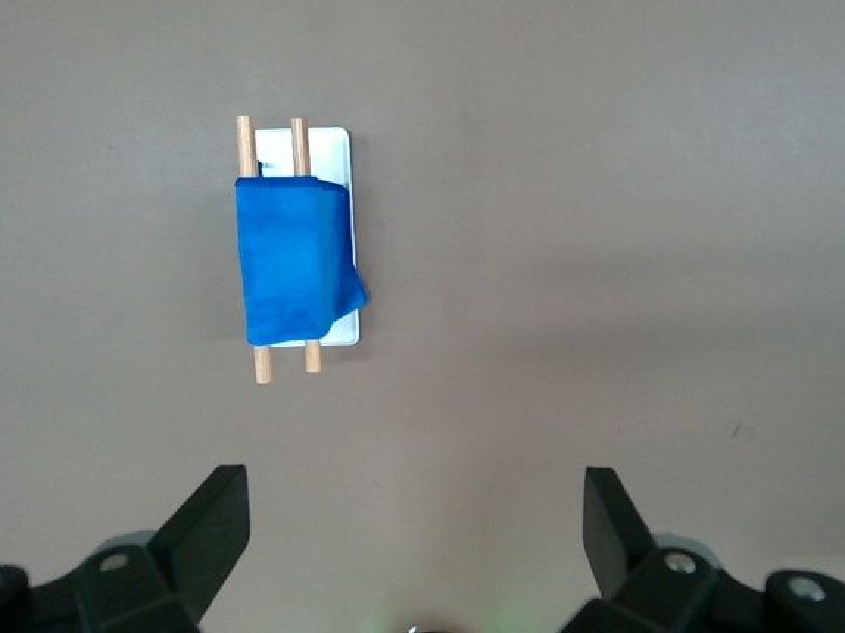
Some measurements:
In the wrist cam, what up/down offset separates the end effector's pointing axis from the blue towel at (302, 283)?
1. down by 34 mm 2. up by 34 mm
2
Which direction and how far sideways to align the fingertips with the blue towel?
1. left by 125 mm 2. right by 125 mm
1
Question for the scene: gripper goes 890 mm ahead in its facing direction — is the blue towel still beyond it?
1. Yes 2. No
2
